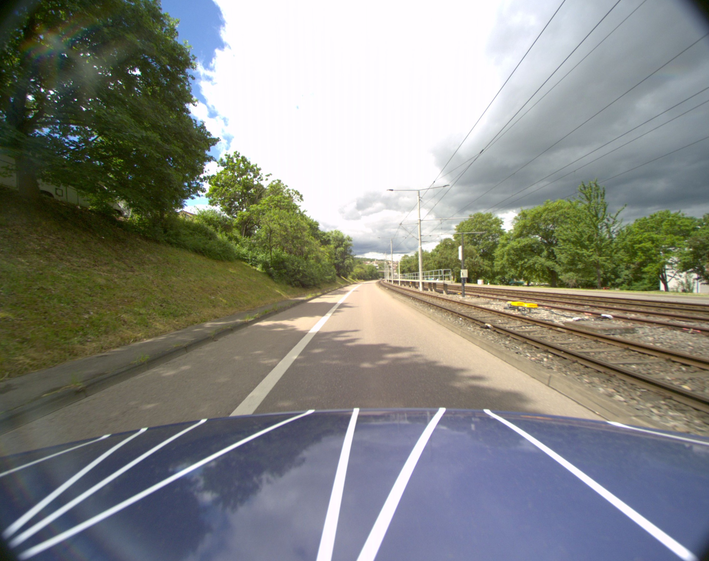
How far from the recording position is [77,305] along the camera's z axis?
6.45 meters

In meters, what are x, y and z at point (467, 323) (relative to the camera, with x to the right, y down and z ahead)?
(3.83, 1.46, 8.57)

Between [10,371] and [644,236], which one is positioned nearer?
[10,371]

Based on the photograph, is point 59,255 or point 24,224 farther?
point 24,224

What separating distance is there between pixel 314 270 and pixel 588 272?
1383 inches

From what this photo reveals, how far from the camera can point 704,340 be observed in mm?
5489

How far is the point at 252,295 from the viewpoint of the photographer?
14.6 meters

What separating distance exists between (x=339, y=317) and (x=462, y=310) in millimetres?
6070

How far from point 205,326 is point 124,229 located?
10428mm

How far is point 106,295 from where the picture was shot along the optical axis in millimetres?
7373

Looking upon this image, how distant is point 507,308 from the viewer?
38.4 feet

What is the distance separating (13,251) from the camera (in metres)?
7.37

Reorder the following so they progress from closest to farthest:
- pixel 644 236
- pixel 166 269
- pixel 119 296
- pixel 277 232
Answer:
pixel 119 296, pixel 166 269, pixel 277 232, pixel 644 236

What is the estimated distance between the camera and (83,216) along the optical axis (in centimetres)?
1277

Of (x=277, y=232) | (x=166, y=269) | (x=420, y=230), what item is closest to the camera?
(x=166, y=269)

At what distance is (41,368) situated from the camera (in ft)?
14.3

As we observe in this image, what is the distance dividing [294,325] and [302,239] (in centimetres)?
1622

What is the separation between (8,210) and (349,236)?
67323 millimetres

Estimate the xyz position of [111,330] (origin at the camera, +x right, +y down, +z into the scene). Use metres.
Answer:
(-5.76, 1.18, 6.06)

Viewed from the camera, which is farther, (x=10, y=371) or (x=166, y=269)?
(x=166, y=269)

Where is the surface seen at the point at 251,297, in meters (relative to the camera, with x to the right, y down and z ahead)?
(-5.69, 0.96, 14.04)

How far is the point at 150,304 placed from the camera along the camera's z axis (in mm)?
8045

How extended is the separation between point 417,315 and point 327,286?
2917 centimetres
